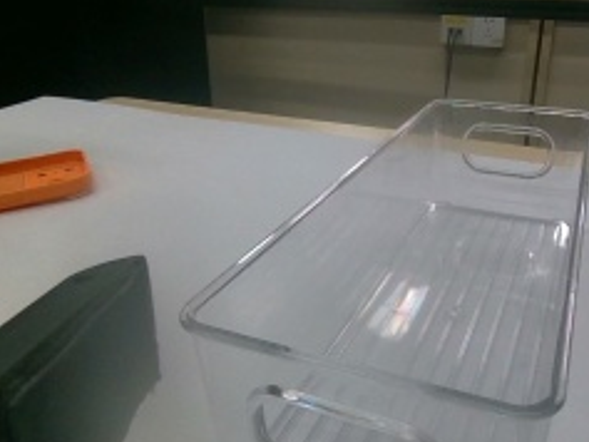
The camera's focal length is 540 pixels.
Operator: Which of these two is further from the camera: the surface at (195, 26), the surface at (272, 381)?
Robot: The surface at (195, 26)
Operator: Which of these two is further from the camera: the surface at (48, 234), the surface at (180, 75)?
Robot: The surface at (180, 75)
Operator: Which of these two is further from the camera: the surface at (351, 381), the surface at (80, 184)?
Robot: The surface at (80, 184)
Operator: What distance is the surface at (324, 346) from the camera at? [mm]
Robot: 236 millimetres
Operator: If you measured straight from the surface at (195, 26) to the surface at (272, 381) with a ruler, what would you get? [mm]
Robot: 1426 millimetres
